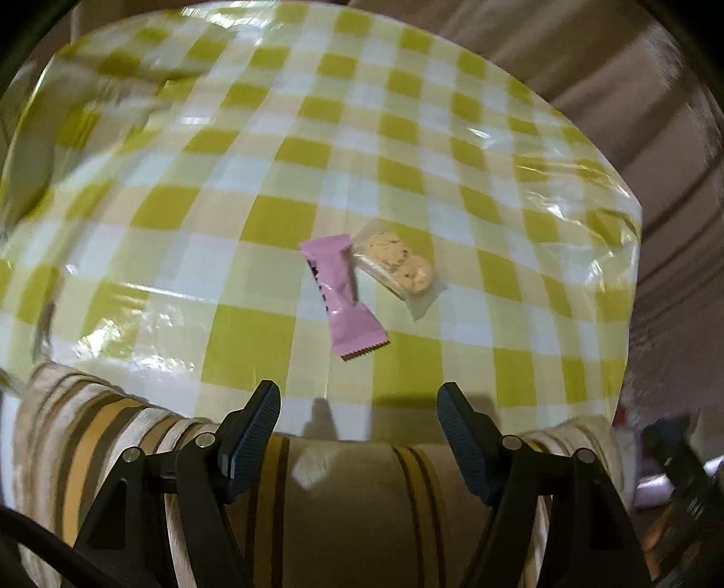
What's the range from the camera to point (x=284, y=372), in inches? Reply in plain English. 6.8 inches or so.
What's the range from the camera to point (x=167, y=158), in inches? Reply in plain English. 8.6 inches or so.
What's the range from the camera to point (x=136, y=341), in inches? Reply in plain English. 5.9 inches or so.
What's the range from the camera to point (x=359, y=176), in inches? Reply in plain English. 10.8 inches or so.
